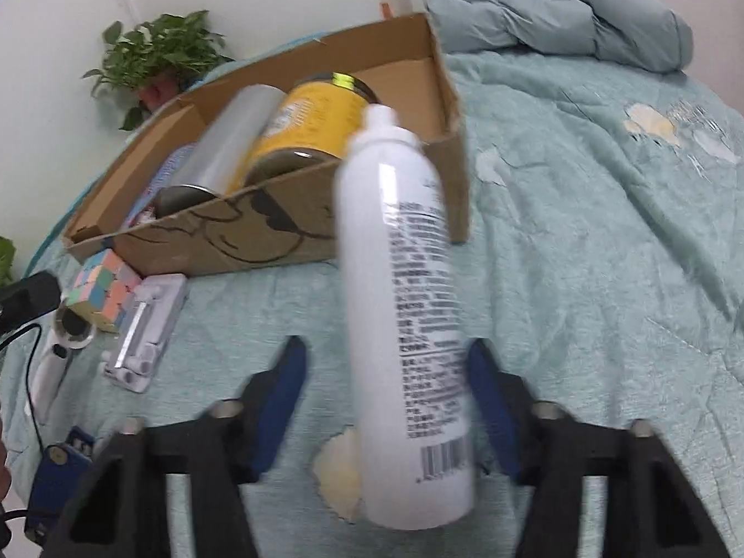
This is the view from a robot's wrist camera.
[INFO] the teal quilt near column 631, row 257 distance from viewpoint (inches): 6.6
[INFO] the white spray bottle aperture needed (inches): 1.6
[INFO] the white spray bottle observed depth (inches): 4.4
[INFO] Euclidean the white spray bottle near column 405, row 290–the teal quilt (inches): 6.1
